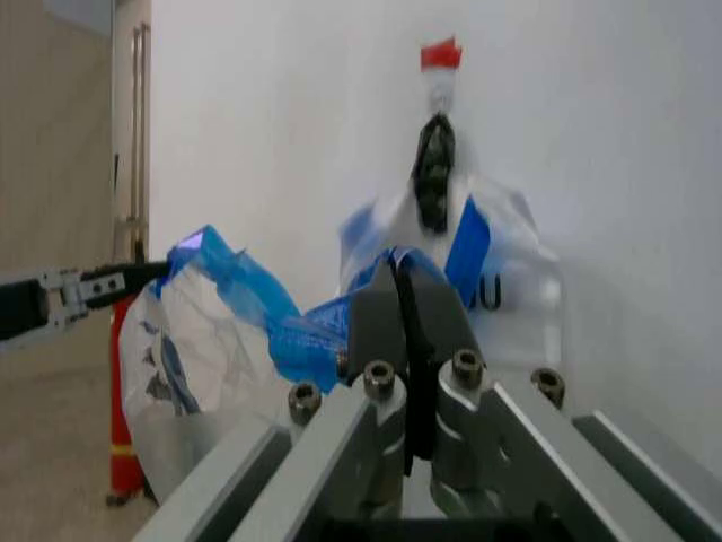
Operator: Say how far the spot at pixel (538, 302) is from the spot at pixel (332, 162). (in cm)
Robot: 36.2 cm.
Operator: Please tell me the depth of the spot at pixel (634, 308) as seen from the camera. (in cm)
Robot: 38.0 cm.
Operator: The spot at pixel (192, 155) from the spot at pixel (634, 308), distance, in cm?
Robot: 84.1 cm.
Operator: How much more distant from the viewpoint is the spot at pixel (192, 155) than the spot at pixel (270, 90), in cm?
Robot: 14.5 cm.
